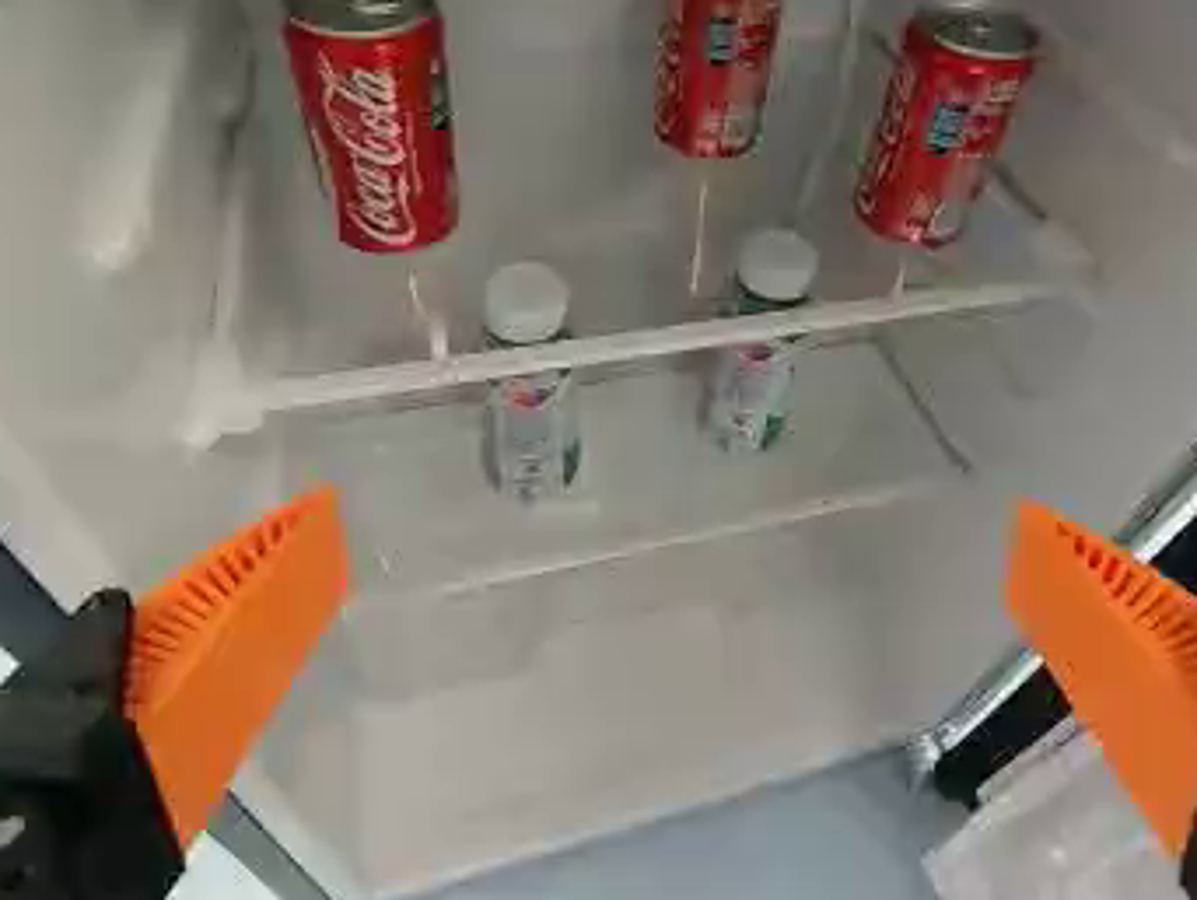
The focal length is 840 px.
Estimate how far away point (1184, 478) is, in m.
0.390
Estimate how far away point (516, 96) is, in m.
0.538
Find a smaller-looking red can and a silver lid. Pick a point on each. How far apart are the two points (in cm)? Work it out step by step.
Smaller-looking red can: pixel (971, 50), depth ≈ 33.5 cm
Silver lid: pixel (348, 1), depth ≈ 30.6 cm
Difference in the image plane ≈ 23.9 cm
Depth difference = 33.5 - 30.6 = 2.9 cm
Distance = sqrt(difference in the image plane^2 + depth difference^2) = sqrt(23.9^2 + 2.9^2) = 24.1 cm
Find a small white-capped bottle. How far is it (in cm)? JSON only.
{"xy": [533, 453], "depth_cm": 45.5}
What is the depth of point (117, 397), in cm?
23.5
